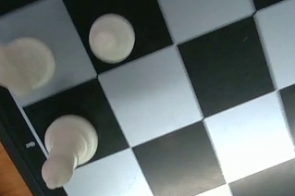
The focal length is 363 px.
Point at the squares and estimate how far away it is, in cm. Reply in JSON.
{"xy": [252, 141], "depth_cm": 15.0}
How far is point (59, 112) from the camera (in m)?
0.139
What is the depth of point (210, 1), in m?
0.131
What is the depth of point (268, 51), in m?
0.138
